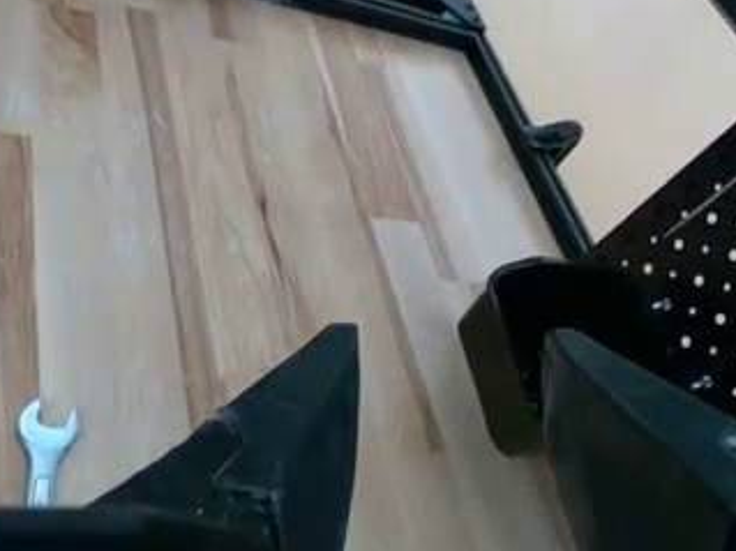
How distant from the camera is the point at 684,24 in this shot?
115.2cm

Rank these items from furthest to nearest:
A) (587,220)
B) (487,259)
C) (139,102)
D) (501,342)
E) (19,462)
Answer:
(587,220) → (487,259) → (139,102) → (501,342) → (19,462)

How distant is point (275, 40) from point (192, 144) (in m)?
0.153

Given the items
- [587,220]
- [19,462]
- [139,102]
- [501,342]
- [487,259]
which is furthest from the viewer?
[587,220]

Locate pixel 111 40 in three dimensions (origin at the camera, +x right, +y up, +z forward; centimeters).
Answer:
(-17.3, 16.0, 49.8)

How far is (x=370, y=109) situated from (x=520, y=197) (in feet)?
0.484

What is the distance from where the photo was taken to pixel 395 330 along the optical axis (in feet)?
1.556

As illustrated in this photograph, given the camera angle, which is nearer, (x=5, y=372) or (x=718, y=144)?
(x=5, y=372)

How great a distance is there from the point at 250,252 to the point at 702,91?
0.805 m

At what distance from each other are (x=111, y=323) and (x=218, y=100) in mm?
199

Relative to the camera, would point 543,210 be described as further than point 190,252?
Yes

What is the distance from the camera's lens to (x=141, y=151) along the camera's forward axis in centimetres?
45.7

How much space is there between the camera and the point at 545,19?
89.5 centimetres

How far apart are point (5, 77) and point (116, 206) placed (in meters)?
0.107

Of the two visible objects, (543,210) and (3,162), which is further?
(543,210)

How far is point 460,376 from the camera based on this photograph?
18.85 inches

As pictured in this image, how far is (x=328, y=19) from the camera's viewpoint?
0.639 m

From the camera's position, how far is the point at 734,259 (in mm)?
402

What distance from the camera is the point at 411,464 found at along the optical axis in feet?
1.387

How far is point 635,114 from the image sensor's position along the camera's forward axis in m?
0.853

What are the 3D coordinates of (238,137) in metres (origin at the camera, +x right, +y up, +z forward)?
(-0.088, 0.094, 0.505)

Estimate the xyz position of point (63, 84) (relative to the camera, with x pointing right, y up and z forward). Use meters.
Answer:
(-0.188, 0.118, 0.456)

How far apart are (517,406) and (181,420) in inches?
6.55
